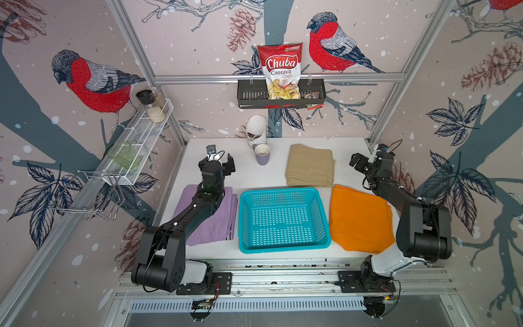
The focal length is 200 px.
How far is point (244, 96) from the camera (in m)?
0.951
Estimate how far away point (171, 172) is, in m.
1.156
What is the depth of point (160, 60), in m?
0.901
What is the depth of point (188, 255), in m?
0.828
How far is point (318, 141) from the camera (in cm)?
122.9
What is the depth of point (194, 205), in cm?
57.2
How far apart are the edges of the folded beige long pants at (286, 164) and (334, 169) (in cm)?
25.6
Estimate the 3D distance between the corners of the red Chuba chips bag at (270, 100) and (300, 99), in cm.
13.6
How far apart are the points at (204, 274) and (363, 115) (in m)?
1.135
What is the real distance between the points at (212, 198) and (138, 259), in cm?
25.0
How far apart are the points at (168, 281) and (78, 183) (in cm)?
45.8
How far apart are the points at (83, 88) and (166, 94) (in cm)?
42.0
